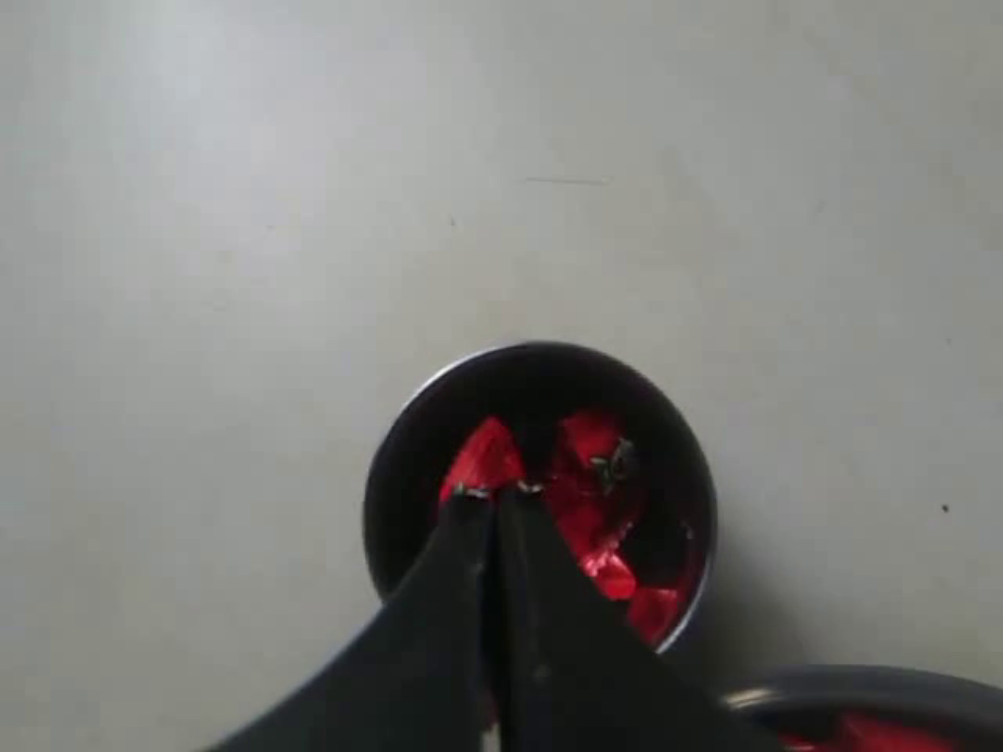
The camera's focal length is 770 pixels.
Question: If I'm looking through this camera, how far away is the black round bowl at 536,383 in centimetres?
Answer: 16.4 centimeters

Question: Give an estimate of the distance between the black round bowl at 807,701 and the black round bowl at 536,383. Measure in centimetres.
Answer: 9.4 centimeters

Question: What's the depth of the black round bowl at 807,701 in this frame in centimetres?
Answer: 17.4 centimeters

